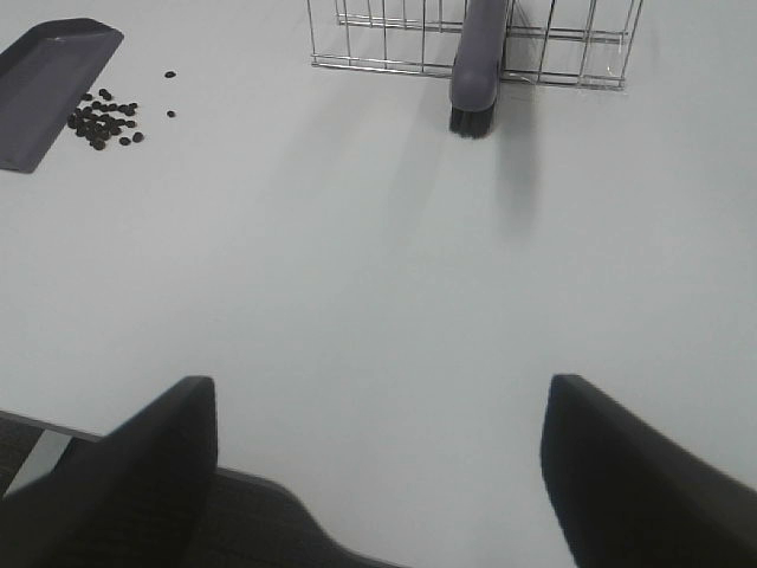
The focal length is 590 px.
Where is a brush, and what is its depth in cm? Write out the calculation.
Position in the image: (479, 71)
Edges: (453, 64), (499, 71)
Apparent size = sqrt((499 - 453)^2 + (71 - 64)^2) = 47 px
Actual size: about 2.8 cm
Distance = focal length * actual size / apparent size = 590 * 2.8 / 47 = 35.1 cm
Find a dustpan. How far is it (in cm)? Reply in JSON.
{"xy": [41, 83], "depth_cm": 59.6}
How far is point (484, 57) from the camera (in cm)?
35.2
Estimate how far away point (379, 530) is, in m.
0.32
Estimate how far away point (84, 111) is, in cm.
56.1
